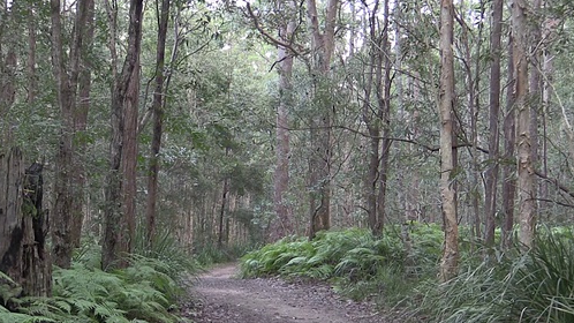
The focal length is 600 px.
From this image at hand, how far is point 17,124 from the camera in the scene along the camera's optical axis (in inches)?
325

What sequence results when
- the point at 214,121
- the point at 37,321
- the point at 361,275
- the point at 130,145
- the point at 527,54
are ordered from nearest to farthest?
the point at 37,321 < the point at 527,54 < the point at 130,145 < the point at 361,275 < the point at 214,121

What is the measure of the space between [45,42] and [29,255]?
746 cm

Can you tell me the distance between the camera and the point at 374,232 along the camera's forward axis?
40.4 feet

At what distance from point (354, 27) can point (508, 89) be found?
9.60 metres

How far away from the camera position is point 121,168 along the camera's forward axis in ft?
28.6

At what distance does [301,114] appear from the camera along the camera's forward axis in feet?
47.0

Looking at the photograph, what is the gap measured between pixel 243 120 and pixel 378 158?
5.45 metres

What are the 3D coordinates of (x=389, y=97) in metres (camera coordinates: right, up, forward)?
(1.98, 1.24, 11.75)

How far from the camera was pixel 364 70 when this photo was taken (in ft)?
44.9

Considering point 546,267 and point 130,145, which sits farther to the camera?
point 130,145

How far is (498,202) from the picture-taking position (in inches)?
666

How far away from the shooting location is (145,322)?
6000mm

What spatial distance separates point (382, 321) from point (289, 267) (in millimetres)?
5781

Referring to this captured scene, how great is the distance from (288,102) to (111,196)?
22.6 feet

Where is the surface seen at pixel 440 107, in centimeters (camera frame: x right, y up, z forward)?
(206, 72, 813)

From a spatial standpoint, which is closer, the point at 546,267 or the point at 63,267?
the point at 546,267

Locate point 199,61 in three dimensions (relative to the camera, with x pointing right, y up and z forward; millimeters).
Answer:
(-4006, 4584, 27636)

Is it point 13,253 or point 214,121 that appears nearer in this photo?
point 13,253

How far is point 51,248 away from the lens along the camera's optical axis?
7277mm

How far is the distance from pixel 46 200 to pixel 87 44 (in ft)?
10.5

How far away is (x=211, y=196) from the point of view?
108ft

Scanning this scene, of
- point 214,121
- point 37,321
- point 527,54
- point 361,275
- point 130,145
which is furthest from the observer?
point 214,121
